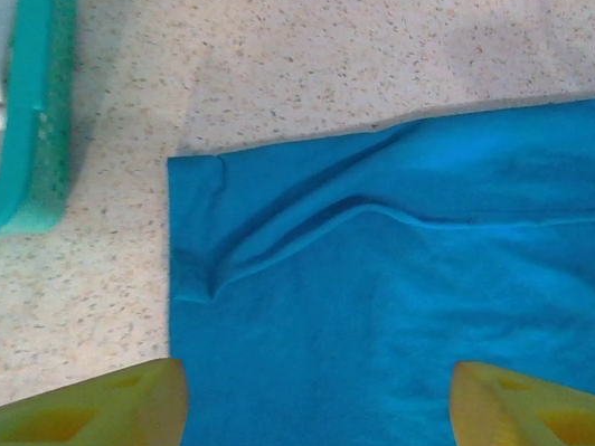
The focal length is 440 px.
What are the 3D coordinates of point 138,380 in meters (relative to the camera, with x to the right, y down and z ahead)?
(-0.029, 0.029, 0.080)

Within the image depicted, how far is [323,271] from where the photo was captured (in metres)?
0.278

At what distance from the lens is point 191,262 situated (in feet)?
0.886

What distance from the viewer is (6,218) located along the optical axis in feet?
0.604

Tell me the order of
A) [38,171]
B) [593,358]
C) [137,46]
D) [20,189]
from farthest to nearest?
[137,46] → [593,358] → [38,171] → [20,189]

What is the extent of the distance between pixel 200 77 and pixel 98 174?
0.326 ft

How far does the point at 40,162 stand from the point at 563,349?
0.323 meters

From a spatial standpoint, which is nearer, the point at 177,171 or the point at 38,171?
the point at 38,171

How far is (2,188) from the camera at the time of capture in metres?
0.186

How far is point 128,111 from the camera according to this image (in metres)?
0.312

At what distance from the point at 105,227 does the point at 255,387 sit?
0.142 metres

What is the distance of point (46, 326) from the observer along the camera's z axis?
10.79 inches

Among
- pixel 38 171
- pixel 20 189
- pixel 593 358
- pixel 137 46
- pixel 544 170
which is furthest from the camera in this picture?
pixel 137 46

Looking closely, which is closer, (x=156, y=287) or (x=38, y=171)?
(x=38, y=171)

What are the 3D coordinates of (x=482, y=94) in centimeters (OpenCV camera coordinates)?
(13.6, -9.4, 31.3)

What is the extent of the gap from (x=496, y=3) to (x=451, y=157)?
142 millimetres

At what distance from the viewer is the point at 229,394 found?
10.23 inches

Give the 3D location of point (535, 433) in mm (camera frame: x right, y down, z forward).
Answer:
(34, 30, 61)

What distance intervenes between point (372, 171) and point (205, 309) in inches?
5.48

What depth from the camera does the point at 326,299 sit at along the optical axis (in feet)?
0.898

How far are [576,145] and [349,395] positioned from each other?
0.759 feet

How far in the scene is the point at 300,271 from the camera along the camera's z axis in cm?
27.8

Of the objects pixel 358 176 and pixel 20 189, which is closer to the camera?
pixel 20 189
